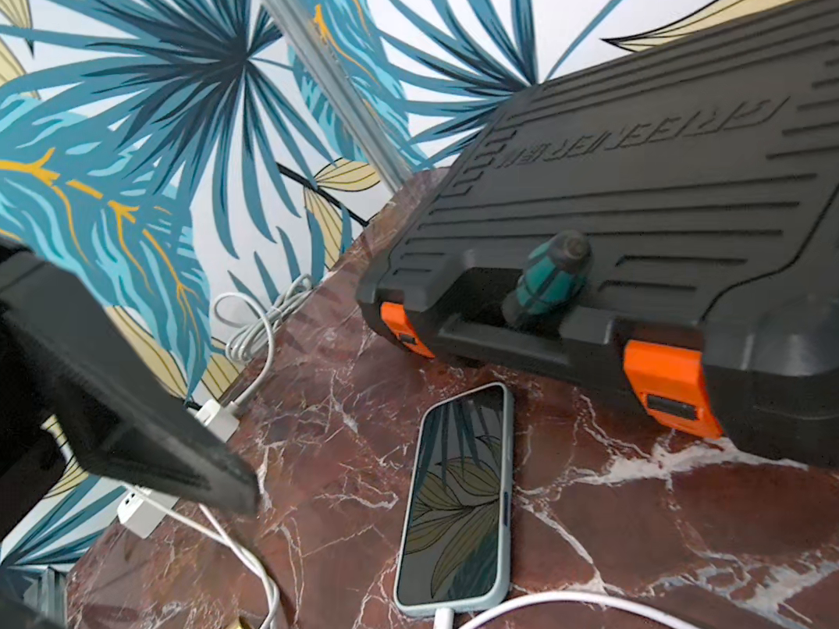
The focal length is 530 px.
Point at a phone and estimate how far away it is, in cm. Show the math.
Pixel: (454, 495)
Edge pixels: (451, 608), (457, 396)
Span in pixels = sqrt((457 - 451)^2 + (608 - 396)^2) = 212 px
True span ≈ 14.7 cm
Distance = focal length * true span / span in pixels = 530 * 14.7 / 212 = 36.8 cm
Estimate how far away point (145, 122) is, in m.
0.666
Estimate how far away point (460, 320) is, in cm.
38.7
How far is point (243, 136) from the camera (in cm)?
73.3
